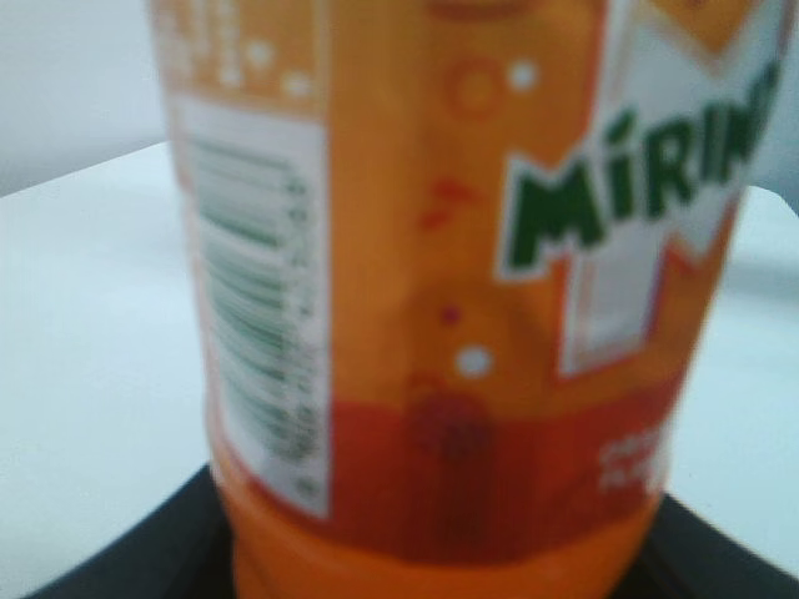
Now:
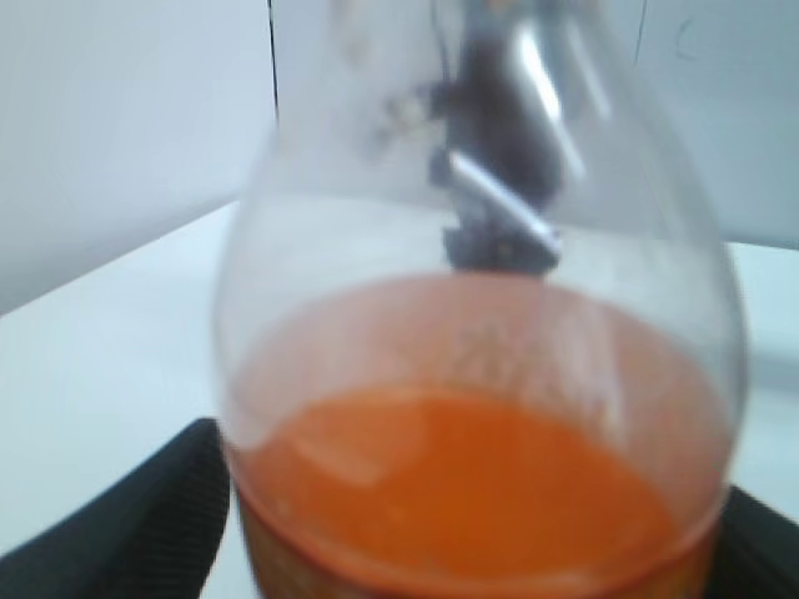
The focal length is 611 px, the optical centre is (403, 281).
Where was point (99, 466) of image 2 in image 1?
[5, 357]
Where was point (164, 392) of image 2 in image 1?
[84, 290]
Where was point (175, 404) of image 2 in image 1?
[97, 302]
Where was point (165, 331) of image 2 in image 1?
[88, 234]
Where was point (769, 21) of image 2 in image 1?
out of view
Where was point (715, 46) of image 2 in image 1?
out of view
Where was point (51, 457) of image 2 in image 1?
out of view
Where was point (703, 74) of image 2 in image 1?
out of view
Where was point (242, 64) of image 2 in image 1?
out of view
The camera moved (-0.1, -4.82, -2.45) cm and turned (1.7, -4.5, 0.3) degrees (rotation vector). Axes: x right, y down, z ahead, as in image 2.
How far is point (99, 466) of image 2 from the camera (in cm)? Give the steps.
Same point in image 1: (5, 357)
Lens distortion: small
Without the rotation = (5, 357) rotated by (-1.7, 4.5, -0.3) degrees = (69, 373)
Parallax in y = 373 - 466 = -93 px
Pixels from centre = 373 - 281 = 92 px
Depth = (focal length * move down - pixels from centre * move ahead) / parallax = (611 * (-4.82) - 92 * (-2.45)) / (-93) = (-2945.02 - (-225.4)) / (-93) = -2719.62 / (-93) = 29.2 cm
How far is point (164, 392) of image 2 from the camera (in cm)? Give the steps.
Same point in image 1: (84, 290)
Lens distortion: small
Without the rotation = (84, 290) rotated by (-1.7, 4.5, -0.3) degrees = (143, 309)
Parallax in y = 309 - 392 = -83 px
Pixels from centre = 309 - 281 = 28 px
Depth = (focal length * move down - pixels from centre * move ahead) / parallax = (611 * (-4.82) - 28 * (-2.45)) / (-83) = (-2945.02 - (-68.6)) / (-83) = -2876.42 / (-83) = 34.7 cm
